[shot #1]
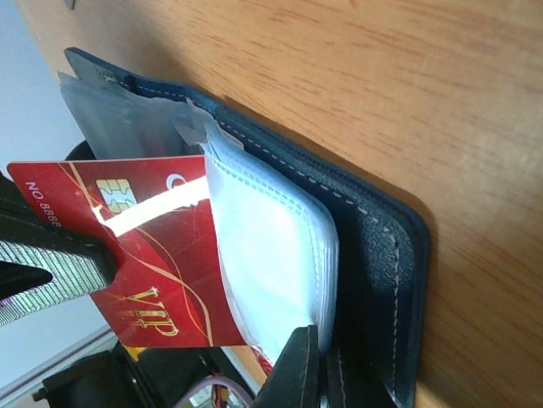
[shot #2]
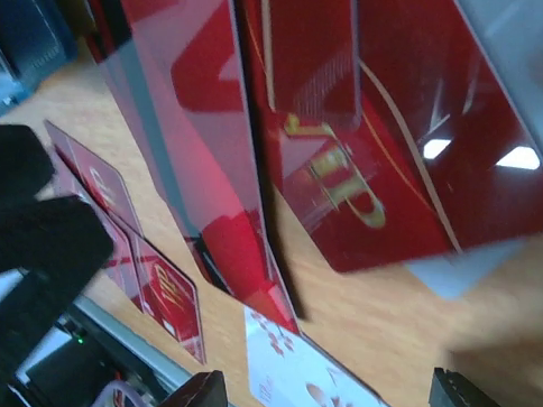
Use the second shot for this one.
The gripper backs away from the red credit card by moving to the right.
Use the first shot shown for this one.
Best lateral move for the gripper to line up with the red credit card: left.
